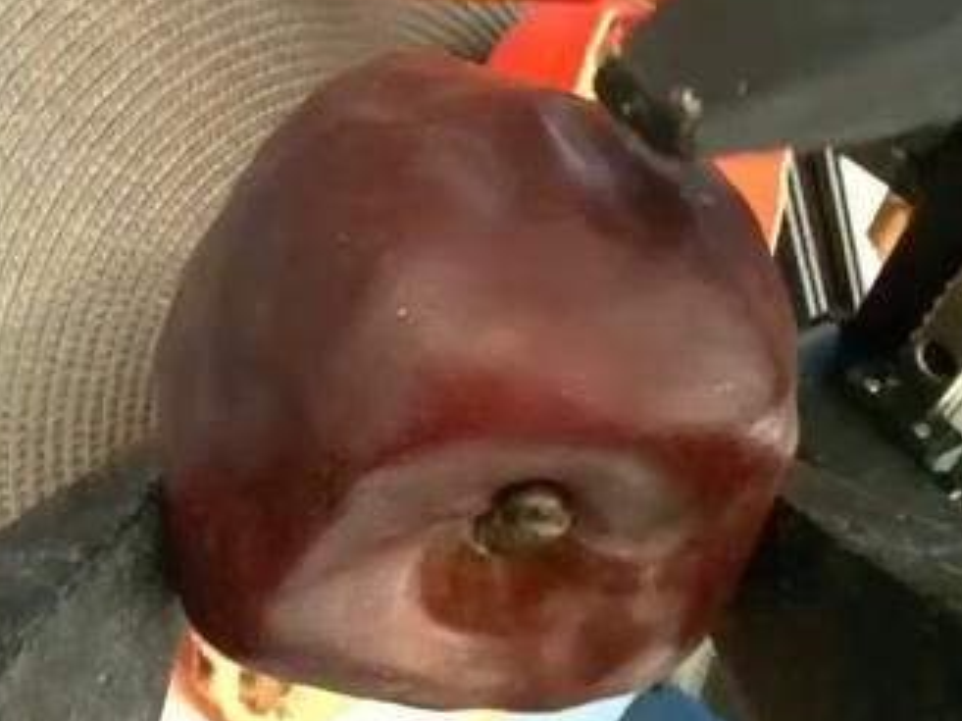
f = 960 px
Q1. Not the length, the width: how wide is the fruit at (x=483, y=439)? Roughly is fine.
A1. About 0.06 metres

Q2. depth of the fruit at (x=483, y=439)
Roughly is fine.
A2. About 0.07 metres

